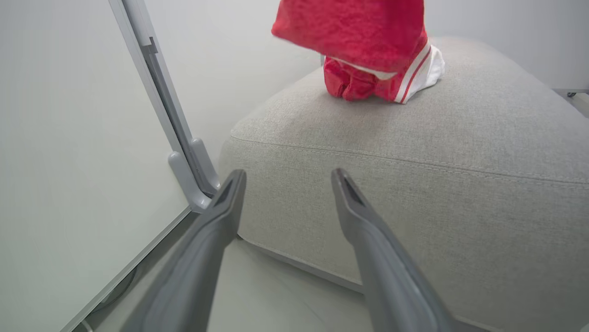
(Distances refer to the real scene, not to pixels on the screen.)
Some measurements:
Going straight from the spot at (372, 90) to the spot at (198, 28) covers 0.519m.
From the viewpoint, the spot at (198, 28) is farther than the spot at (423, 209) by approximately 0.351m.
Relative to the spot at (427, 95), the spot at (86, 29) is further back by 0.056m.
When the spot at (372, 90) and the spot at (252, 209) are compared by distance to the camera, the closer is the spot at (372, 90).
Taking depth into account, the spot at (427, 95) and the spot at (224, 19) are 0.631m apart.
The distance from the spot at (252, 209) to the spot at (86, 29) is 0.434m.
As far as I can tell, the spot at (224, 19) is 0.676m from the camera.
